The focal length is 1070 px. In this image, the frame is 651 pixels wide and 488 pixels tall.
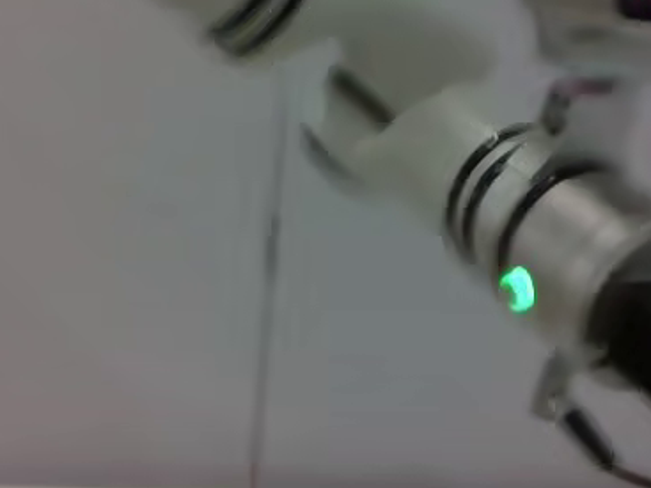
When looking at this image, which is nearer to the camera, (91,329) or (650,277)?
(650,277)

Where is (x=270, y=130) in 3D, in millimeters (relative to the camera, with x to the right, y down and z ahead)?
(-39, -80, 752)

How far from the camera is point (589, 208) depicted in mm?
401

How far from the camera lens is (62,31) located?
2.358 ft

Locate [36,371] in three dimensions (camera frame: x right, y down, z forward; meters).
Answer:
(-0.197, 0.087, 0.742)

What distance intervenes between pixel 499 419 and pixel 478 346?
58 millimetres

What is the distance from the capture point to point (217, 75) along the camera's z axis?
0.740 meters

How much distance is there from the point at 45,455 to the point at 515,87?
0.423 m

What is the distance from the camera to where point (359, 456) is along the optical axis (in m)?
0.790

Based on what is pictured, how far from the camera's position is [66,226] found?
0.734 metres

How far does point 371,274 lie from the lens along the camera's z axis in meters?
0.777

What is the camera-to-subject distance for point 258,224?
2.486 feet

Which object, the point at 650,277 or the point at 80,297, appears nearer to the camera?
the point at 650,277

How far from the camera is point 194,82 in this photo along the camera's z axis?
73.8 cm

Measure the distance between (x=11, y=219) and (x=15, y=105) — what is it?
0.250ft

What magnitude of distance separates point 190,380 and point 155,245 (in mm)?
99

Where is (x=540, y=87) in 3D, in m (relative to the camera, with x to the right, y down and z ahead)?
(0.158, -0.115, 0.786)

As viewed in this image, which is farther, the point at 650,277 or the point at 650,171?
the point at 650,171

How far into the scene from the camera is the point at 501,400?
80.7cm

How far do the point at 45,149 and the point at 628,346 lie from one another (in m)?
0.463

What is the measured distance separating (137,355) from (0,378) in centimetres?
9.1
